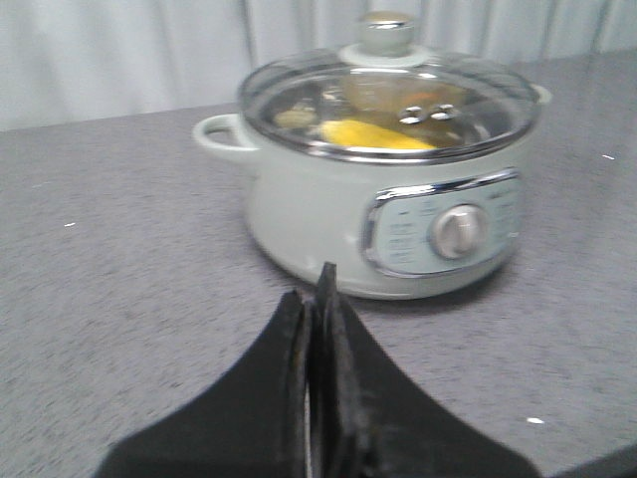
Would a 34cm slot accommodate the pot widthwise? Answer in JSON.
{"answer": true}
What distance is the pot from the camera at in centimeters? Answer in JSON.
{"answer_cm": 30.9}
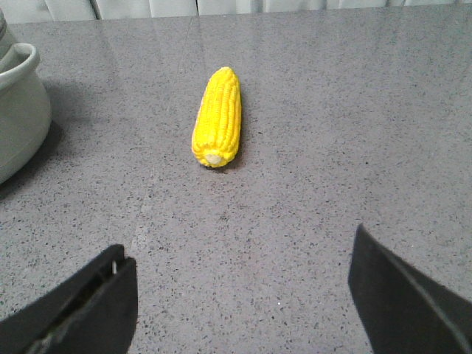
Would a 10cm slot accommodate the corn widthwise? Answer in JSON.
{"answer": true}
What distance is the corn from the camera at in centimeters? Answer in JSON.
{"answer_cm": 37.7}
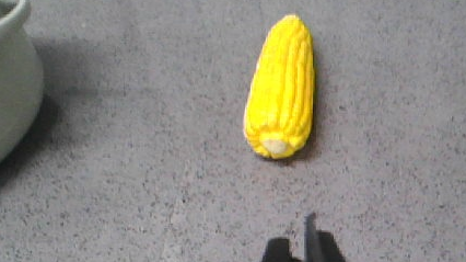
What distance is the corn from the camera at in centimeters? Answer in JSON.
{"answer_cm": 39.9}
